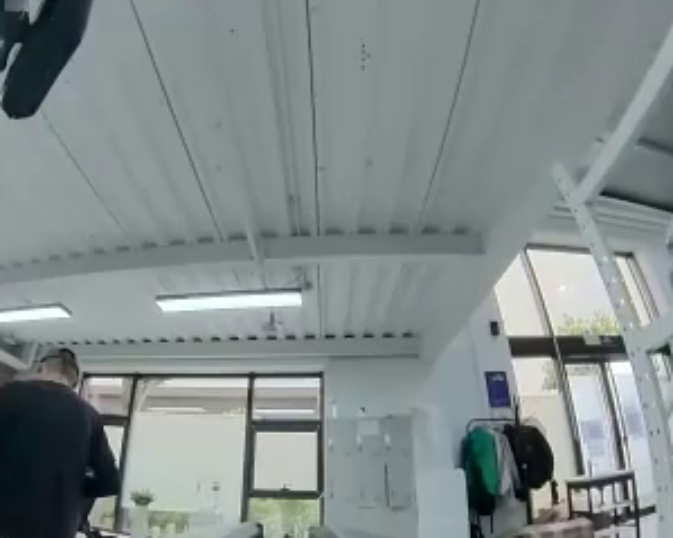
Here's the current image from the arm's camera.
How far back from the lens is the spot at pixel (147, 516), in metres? 1.216 metres
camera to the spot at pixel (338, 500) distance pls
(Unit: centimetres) 252.6 centimetres
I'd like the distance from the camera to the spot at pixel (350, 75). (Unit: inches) 60.4 inches
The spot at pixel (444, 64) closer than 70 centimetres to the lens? No
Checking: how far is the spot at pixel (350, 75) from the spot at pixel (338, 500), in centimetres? 305.3 centimetres
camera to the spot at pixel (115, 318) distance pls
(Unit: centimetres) 306.1 centimetres
